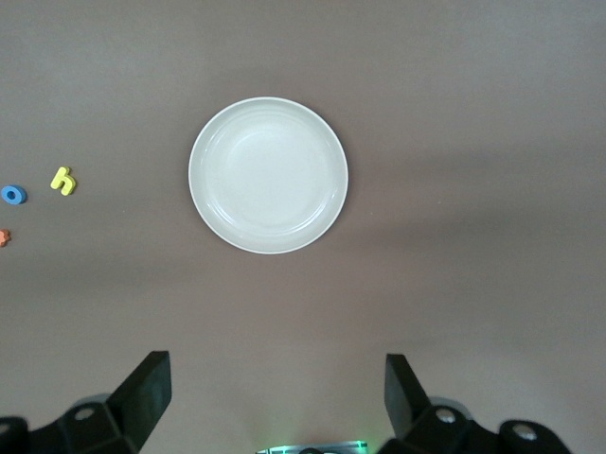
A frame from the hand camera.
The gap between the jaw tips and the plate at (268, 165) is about thirty-four centimetres.
